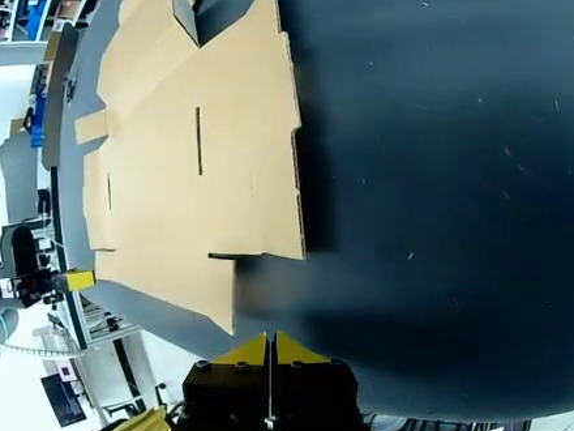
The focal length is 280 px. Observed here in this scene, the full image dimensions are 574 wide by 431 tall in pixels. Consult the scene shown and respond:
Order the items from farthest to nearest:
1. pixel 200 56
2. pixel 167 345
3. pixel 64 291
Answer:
pixel 167 345
pixel 64 291
pixel 200 56

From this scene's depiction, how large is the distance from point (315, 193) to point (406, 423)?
3.174 feet

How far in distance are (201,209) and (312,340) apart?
0.099 meters

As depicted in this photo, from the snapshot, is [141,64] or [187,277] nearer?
[187,277]

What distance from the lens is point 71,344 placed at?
1809mm

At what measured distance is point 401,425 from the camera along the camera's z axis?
674mm

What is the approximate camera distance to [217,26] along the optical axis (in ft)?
0.483

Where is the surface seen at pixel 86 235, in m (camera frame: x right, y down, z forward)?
(-0.338, 0.027, 0.376)

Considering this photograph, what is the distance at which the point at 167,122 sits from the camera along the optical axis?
0.183 metres

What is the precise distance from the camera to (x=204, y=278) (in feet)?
0.517

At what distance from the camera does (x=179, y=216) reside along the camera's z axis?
179 mm

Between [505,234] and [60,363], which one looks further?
[60,363]

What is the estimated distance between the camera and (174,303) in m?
0.183

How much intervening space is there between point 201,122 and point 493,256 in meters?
0.163

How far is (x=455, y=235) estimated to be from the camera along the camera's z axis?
0.081 m

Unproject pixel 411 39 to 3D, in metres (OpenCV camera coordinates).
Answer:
(0.048, -0.068, 0.082)

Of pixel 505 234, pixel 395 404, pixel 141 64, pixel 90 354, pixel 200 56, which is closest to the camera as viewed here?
pixel 505 234

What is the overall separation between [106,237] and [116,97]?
0.572 ft

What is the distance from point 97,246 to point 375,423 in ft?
3.216

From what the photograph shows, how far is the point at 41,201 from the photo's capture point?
39.99 inches

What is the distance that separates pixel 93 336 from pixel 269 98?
4.918 ft

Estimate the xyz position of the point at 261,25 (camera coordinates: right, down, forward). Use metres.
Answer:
(-0.011, -0.093, 0.111)

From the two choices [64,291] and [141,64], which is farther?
[64,291]
